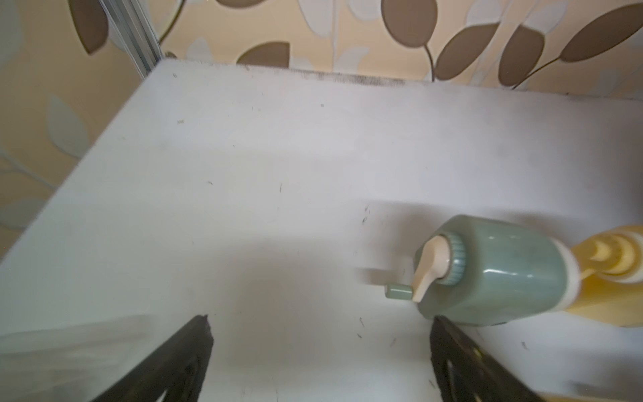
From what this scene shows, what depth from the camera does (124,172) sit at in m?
0.24

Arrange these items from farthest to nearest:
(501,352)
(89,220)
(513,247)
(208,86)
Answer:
(208,86), (89,220), (501,352), (513,247)

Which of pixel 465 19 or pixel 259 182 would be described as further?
pixel 465 19

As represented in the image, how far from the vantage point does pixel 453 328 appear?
8.3cm

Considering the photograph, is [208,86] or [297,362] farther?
[208,86]

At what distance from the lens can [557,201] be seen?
0.27 meters

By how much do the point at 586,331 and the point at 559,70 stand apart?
17.34 inches

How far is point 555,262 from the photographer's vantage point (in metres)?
0.13

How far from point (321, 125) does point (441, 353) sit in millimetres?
277

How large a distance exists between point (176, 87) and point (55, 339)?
1.022 feet

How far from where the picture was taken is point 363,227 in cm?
22.6

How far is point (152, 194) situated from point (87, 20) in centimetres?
22.6

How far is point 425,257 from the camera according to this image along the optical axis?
6.20 inches

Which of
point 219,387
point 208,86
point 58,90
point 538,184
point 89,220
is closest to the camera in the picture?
point 219,387

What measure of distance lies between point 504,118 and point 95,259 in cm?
53.5

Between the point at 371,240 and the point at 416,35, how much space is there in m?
0.35

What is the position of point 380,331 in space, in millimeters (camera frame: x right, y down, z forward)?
(47, 97, 177)

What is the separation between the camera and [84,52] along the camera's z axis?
26.4 centimetres

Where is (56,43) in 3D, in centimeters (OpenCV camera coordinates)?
(-27.9, -15.5, 23.6)

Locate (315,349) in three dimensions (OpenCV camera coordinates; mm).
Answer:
(-4, 104, 167)

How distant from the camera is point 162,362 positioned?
0.218 ft

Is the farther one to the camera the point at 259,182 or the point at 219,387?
the point at 259,182

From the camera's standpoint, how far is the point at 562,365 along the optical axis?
0.17 m
